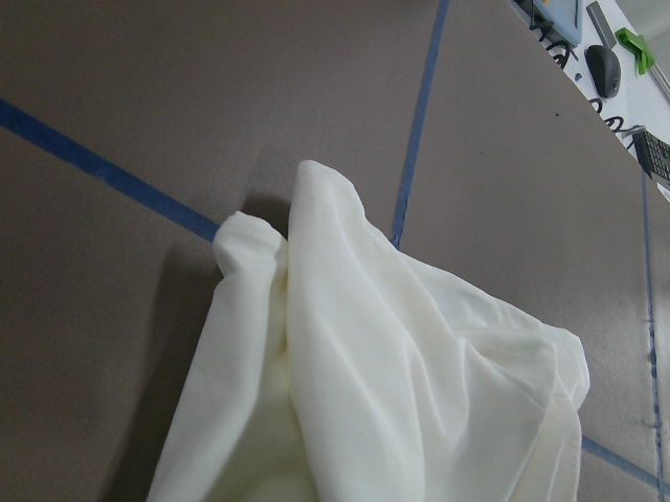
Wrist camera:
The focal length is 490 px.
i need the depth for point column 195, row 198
232 mm
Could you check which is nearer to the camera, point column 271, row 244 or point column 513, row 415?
point column 271, row 244
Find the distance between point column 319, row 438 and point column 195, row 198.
123 mm
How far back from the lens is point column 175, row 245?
220 mm
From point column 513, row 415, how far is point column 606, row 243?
323 mm
